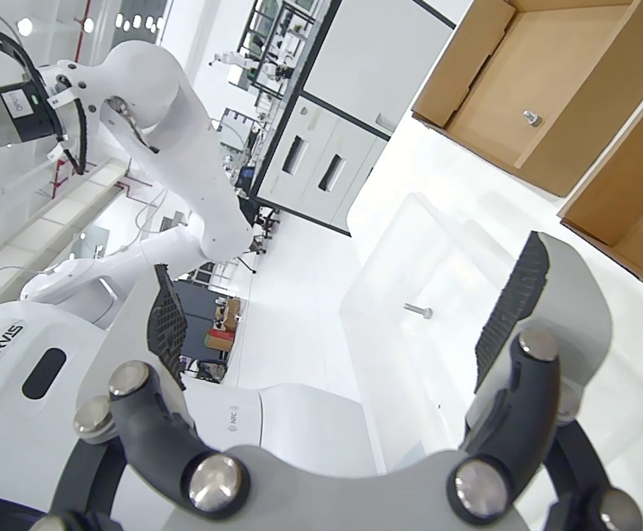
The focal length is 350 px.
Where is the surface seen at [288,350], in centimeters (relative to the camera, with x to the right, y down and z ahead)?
(-32.5, 76.8, 322.0)

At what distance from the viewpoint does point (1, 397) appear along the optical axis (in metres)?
0.363

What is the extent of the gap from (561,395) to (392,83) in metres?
1.115

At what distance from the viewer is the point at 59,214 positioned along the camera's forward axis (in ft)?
18.398

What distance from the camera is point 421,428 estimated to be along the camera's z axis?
0.397 m

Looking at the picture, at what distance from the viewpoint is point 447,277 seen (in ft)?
1.484

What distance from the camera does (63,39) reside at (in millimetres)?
4839

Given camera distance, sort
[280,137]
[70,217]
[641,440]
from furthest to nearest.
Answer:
[70,217] > [280,137] > [641,440]

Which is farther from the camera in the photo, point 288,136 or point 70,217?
point 70,217

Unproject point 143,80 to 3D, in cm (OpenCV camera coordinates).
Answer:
(-19.3, -19.7, 37.7)

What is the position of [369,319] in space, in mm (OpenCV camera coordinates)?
(59, 76, 484)

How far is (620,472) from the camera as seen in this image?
0.716ft

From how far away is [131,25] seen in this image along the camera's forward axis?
203.24 inches

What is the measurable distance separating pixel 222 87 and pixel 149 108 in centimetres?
593.0

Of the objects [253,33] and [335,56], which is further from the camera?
[253,33]

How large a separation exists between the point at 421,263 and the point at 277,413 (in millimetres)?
287

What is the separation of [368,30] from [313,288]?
7.928ft

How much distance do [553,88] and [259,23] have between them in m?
5.847

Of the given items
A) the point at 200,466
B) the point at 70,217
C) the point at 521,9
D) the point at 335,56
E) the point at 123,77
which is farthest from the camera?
the point at 70,217

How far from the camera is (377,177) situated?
0.796 metres

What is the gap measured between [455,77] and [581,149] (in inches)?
11.96

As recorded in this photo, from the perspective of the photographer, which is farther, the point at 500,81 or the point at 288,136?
the point at 288,136

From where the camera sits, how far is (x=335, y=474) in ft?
1.487
